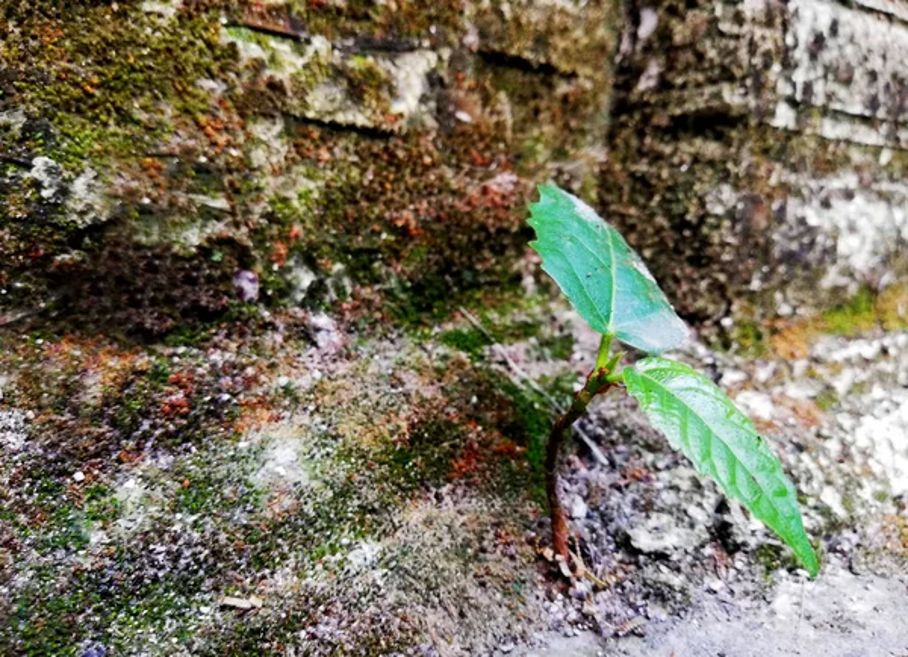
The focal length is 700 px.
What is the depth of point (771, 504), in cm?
15.1
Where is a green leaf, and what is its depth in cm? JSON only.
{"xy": [721, 445], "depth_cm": 15.5}
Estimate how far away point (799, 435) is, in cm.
22.5
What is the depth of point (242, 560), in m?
0.169
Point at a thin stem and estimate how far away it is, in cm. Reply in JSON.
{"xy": [560, 435], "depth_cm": 17.5}
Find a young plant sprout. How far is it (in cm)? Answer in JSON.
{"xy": [651, 379], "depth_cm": 16.4}
